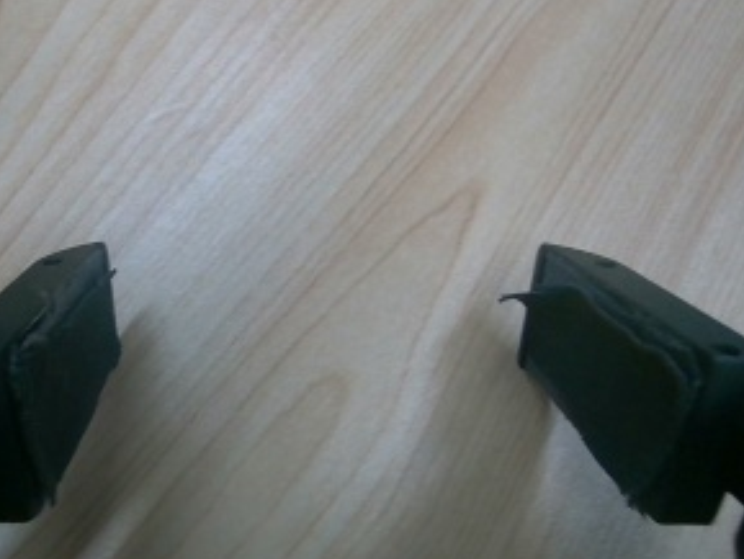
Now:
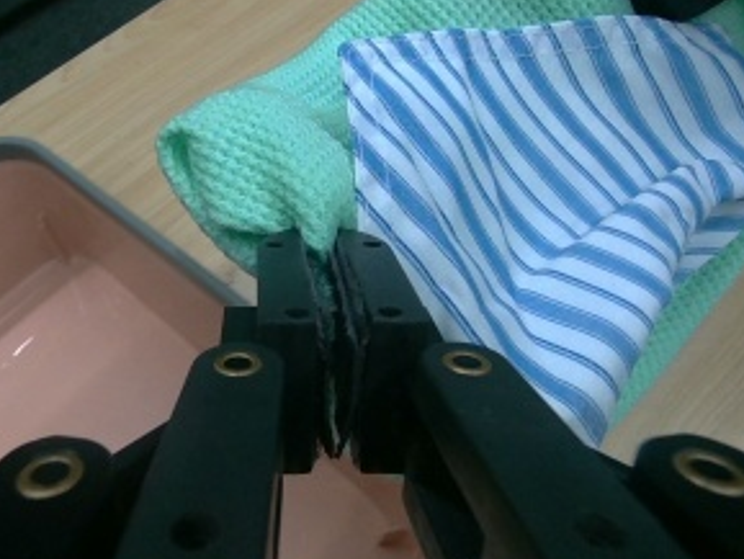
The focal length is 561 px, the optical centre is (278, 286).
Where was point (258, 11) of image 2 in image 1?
out of view
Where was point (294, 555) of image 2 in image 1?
out of view
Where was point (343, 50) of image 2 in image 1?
out of view
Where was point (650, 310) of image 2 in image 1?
out of view
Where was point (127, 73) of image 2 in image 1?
out of view
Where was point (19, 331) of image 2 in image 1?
out of view
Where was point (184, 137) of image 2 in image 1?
out of view
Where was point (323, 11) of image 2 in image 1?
out of view
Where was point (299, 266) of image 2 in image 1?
on the gripper
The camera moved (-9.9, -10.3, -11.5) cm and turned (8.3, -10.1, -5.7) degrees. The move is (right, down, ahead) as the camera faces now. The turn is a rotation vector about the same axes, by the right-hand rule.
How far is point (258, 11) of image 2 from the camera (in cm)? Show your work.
In image 1: out of view, so can't triangulate
Depth by eye ≈ 44.1 cm
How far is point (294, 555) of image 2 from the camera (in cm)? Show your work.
In image 1: out of view, so can't triangulate
Depth by eye ≈ 23.5 cm
